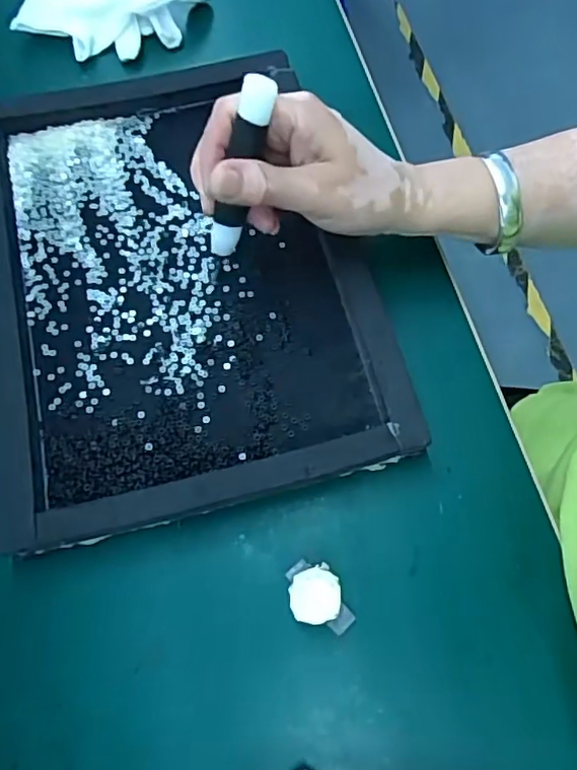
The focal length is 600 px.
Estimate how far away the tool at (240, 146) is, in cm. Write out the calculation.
Edges: (262, 75), (222, 256)
True size across the view ~ 9.6 cm
Size in the image = sqrt((262 - 222)**2 + (256 - 75)**2) = 185 px
Depth = focal length * true size / size in the image = 600 * 9.6 / 185 = 31.1 cm
